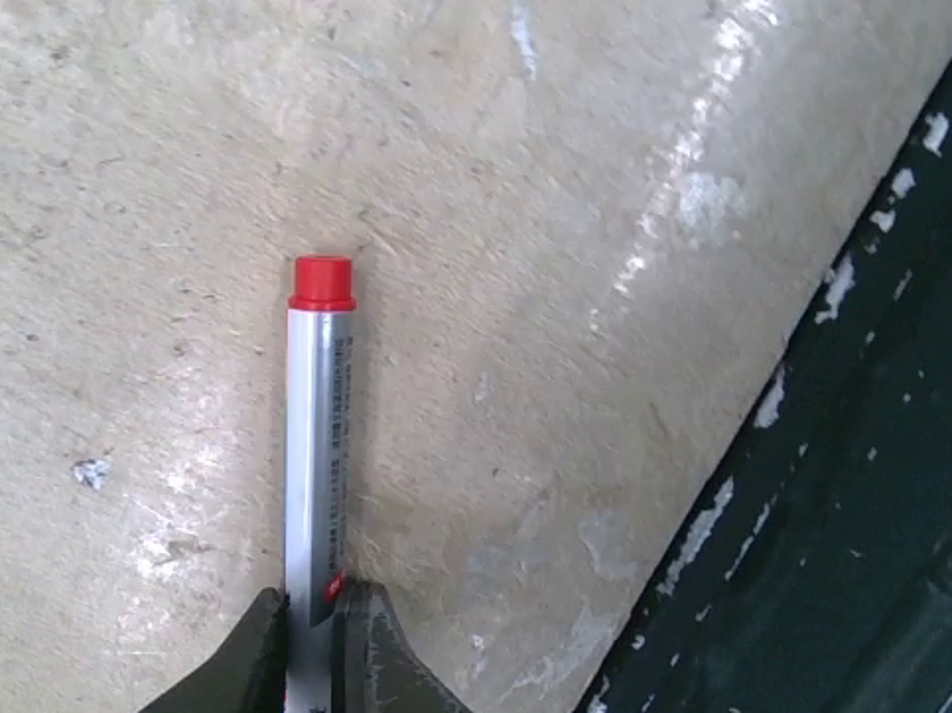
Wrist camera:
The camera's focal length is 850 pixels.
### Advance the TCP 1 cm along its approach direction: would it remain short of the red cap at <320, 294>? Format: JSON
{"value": true}

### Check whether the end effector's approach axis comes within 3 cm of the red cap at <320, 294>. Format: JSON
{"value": false}

